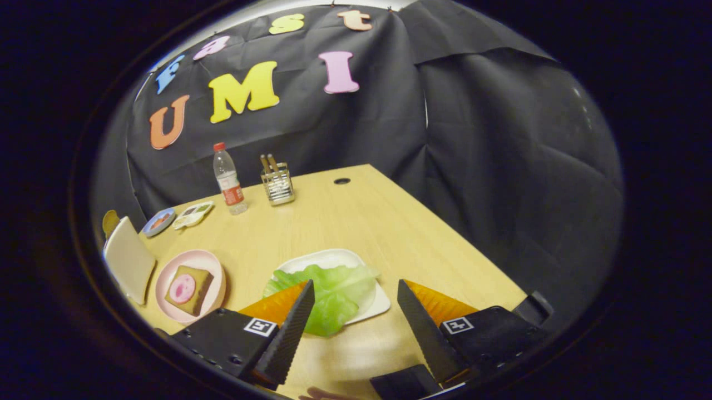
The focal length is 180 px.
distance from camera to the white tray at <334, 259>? 0.27 meters
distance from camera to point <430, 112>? 0.70 meters
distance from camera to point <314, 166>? 0.82 meters
